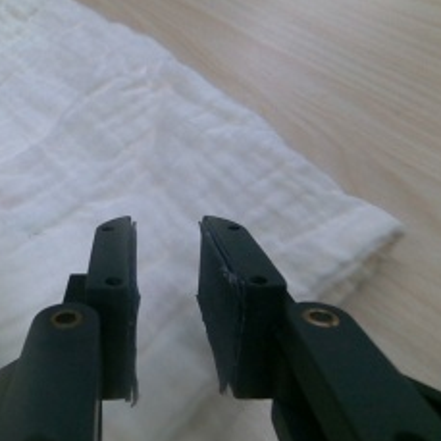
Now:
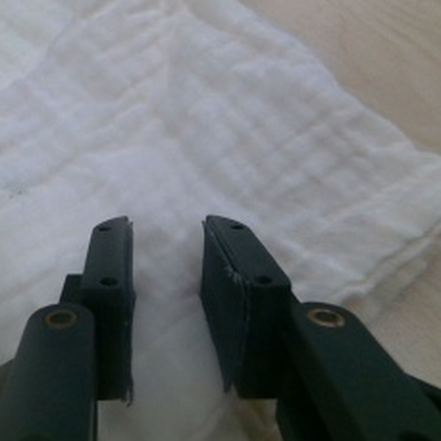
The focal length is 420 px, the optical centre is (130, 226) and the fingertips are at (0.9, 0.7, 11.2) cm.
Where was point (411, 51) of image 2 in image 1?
[316, 135]
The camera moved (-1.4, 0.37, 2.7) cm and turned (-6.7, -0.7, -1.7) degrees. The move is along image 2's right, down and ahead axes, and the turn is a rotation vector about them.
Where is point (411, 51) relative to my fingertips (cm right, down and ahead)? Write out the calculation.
Match in image 1: (316, 135)
Lens distortion: small
Without the rotation = (316, 135) rotated by (6.7, 0.7, 1.7) degrees = (332, 87)
Shift in x = 332 - 411 = -79 px
Pixels from centre = 332 - 130 = 202 px
Depth = (focal length * move right - pixels from centre * move ahead) / shift = (420 * (-1.4) - 202 * 2.7) / (-79) = (-588 - 545.4) / (-79) = -1133.4 / (-79) = 14.3 cm
Right of the camera ~ 9.7 cm
Down from the camera ~ -6.1 cm
From the fingertips = (right, down, depth) - fingertips = (9.7, -6.1, 14.3) - (0.9, 0.7, 11.2) = (8.8, -6.8, 3.1) cm
Would the fingertips close on that exact spot? no
